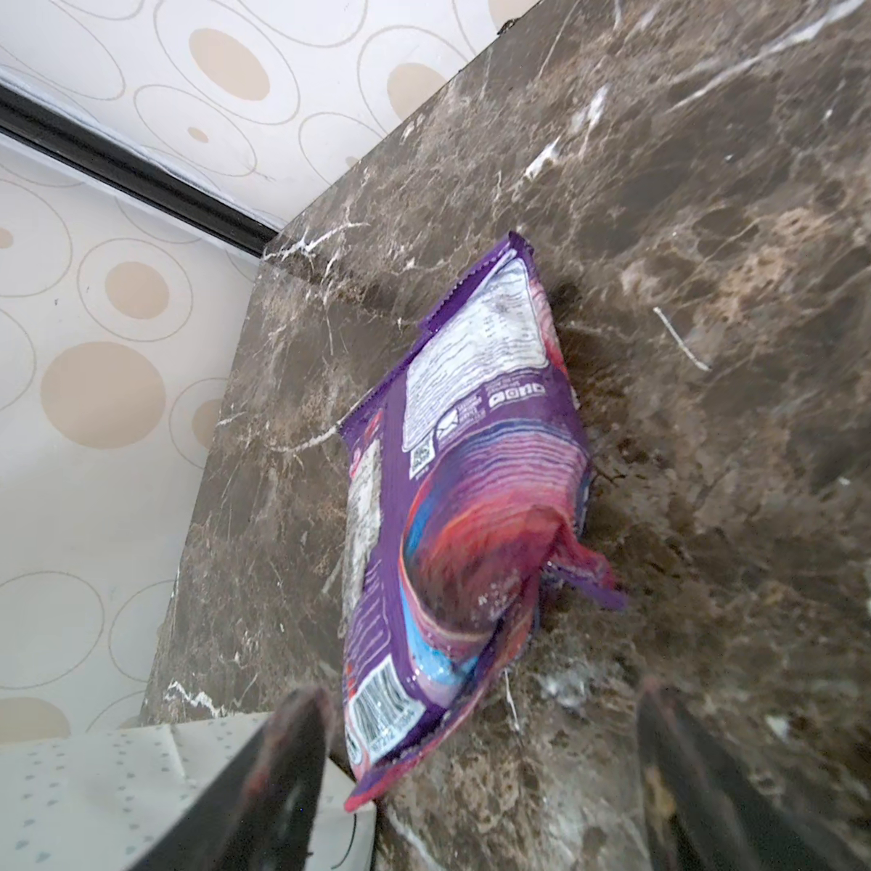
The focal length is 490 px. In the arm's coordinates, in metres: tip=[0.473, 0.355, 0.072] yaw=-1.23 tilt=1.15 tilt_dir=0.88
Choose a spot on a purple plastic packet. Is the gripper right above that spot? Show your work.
Purple plastic packet: pixel (462, 437)
Where the gripper would land: (629, 698)
Gap right in the image ≈ -0.015 m
Gap up in the image ≈ 0.062 m
Image right, in the arm's axes = (cos(yaw), sin(yaw)) = (cos(-1.23), sin(-1.23)) = (0.334, -0.942)
Image up, in the arm's axes = (-sin(yaw), cos(yaw)) = (0.942, 0.334)
Move = gap right × image right + gap up × image up = -0.015 × (0.334, -0.942) + 0.062 × (0.942, 0.334) = (0.053, 0.035) m
Goal = tip + move = (0.473, 0.355) + (0.053, 0.035) = (0.526, 0.390) m
Distance to move = √(0.053² + 0.035²) = 0.064 m
Lined up (within 0.02 m)? 0.064 ≥ 0.02, so no
